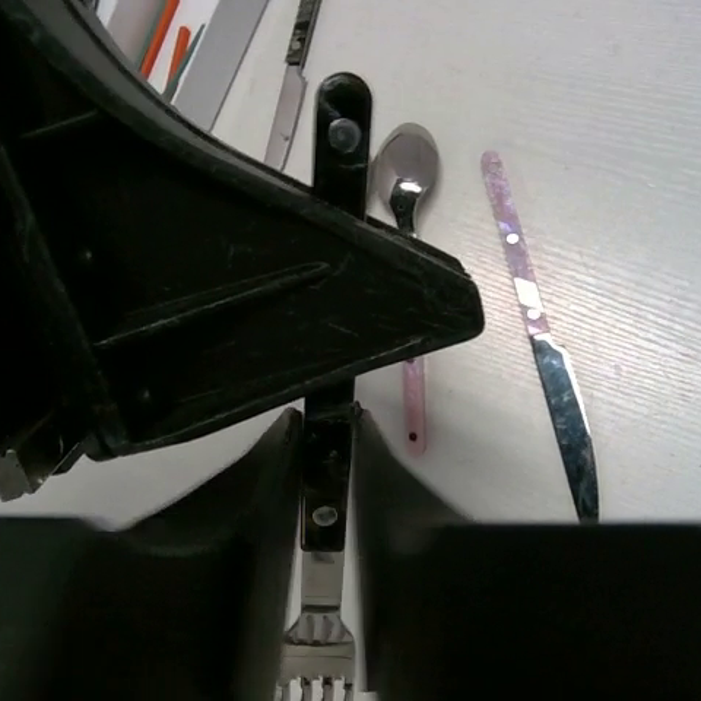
Of the spoon and the pink handle, the fingertips are closer to the pink handle.
The horizontal offset in the image from the tool tip to the silver utensil @ 561,390 is 121 mm right.
Depth-wise, along the approach, the silver utensil @ 561,390 lies in front of the fingers by 105 mm.
